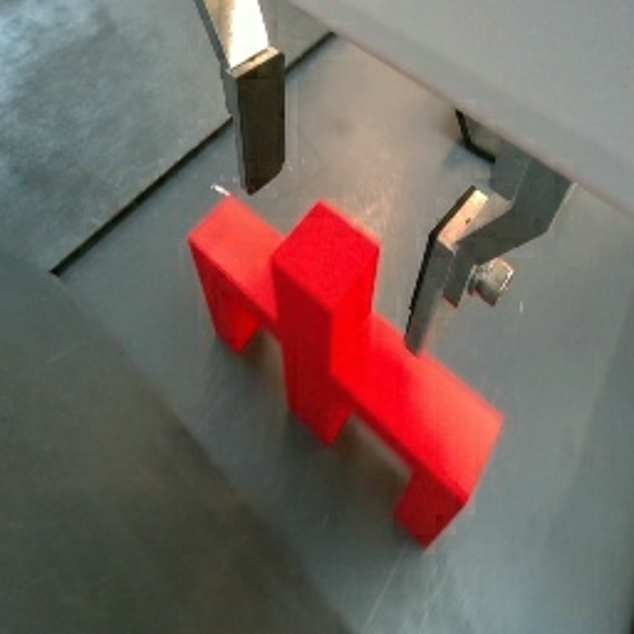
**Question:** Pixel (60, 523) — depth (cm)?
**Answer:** ~14 cm

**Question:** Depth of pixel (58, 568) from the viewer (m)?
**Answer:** ~0.13 m

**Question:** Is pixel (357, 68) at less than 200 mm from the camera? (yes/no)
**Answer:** no

